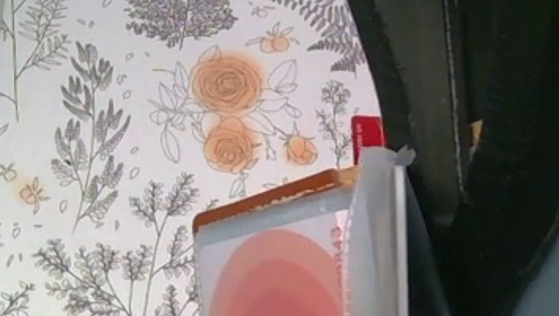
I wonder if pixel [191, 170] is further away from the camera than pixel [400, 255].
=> yes
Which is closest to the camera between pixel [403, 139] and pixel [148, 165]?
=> pixel [403, 139]
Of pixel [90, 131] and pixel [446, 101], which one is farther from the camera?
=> pixel [90, 131]
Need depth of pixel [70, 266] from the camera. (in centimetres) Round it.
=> 34cm
